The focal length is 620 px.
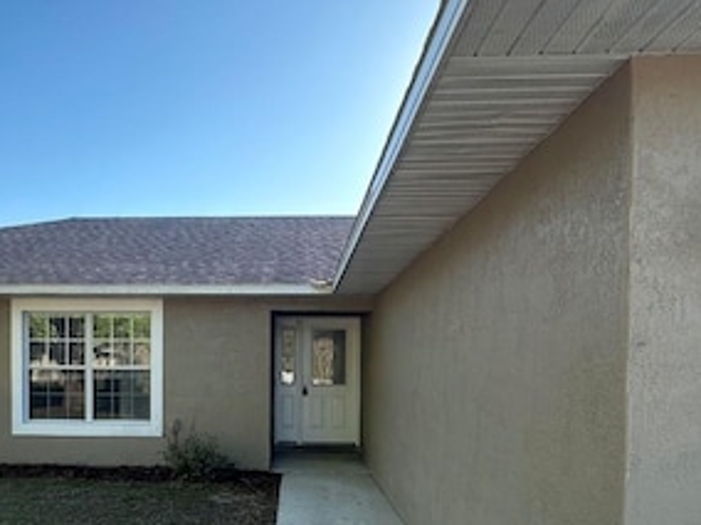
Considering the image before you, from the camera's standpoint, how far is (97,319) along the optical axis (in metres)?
8.54

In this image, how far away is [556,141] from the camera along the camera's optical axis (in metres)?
3.02

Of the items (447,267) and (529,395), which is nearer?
(529,395)

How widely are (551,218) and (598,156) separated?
0.47m

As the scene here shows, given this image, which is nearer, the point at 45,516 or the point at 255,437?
the point at 45,516

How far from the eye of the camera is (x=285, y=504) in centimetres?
650

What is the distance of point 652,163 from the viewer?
233 cm

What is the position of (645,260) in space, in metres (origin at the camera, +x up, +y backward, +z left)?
(-0.03, -2.28, -0.95)

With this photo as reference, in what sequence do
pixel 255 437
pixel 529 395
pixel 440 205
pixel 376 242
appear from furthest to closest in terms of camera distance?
pixel 255 437 > pixel 376 242 > pixel 440 205 > pixel 529 395

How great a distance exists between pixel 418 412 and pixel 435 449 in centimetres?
83

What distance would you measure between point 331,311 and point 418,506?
14.9 feet

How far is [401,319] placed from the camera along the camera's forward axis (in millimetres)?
7052

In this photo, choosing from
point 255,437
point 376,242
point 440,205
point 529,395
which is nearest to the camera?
point 529,395

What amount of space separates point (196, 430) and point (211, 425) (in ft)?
0.74

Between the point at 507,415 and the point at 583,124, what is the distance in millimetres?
1485

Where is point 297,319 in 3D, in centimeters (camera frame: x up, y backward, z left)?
(-104, -1072, 97)

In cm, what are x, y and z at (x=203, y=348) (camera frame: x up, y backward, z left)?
(-125, -853, 211)

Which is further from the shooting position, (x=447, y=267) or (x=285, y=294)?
(x=285, y=294)

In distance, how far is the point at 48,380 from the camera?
8359 mm

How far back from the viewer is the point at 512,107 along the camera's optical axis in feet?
9.30

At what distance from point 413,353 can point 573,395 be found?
11.8 feet

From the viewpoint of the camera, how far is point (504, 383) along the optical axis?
11.4 ft

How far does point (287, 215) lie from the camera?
544 inches
